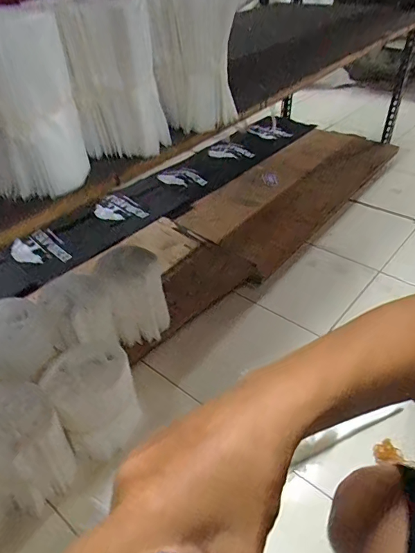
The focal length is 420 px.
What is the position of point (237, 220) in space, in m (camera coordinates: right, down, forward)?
(0.111, -0.204, 1.518)

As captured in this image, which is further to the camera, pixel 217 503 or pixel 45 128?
pixel 45 128

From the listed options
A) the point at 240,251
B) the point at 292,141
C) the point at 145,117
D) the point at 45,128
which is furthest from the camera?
the point at 292,141

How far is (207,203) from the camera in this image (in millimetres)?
1494

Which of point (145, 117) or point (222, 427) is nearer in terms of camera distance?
point (222, 427)

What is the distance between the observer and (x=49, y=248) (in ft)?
3.891

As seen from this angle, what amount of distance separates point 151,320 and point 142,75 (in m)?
0.488

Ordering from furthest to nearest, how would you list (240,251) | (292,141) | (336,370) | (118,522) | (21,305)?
(292,141)
(240,251)
(21,305)
(336,370)
(118,522)

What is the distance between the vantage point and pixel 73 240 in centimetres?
119.0

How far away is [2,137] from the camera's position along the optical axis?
0.449m

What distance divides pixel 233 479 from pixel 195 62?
56.5 cm

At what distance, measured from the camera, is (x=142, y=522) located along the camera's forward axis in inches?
7.33

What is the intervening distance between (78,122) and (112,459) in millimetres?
531

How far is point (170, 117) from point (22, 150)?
24.8 centimetres

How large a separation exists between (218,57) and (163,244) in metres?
0.616

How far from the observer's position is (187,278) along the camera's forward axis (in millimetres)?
1040

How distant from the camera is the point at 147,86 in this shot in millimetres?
564

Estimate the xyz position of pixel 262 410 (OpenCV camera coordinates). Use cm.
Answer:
(2.9, 7.0, 21.7)

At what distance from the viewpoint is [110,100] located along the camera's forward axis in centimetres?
52.9

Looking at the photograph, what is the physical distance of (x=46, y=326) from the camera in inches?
30.10

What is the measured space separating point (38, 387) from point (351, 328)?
0.527 m

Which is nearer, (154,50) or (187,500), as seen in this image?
(187,500)

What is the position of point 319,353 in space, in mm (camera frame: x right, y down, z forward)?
(70, 48, 258)
